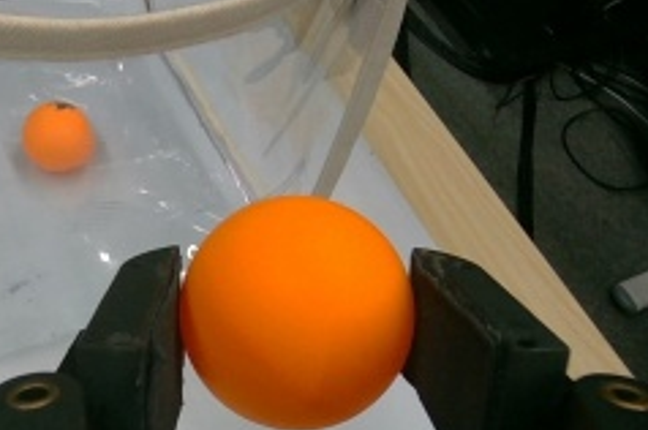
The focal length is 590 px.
Would you say the orange ball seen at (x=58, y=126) is narrower than 8 centimetres? Answer yes or no. yes
The camera is staying still. Which way should the orange ball move so it's centred from side to side in the photo? right
